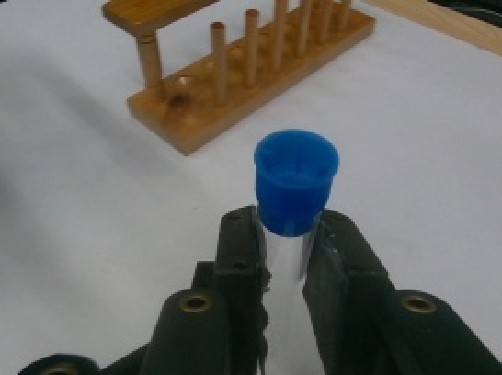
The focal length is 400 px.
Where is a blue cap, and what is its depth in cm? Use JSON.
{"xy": [296, 179], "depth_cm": 6.7}
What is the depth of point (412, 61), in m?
0.358
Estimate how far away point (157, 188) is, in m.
0.265
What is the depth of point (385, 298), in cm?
7.3
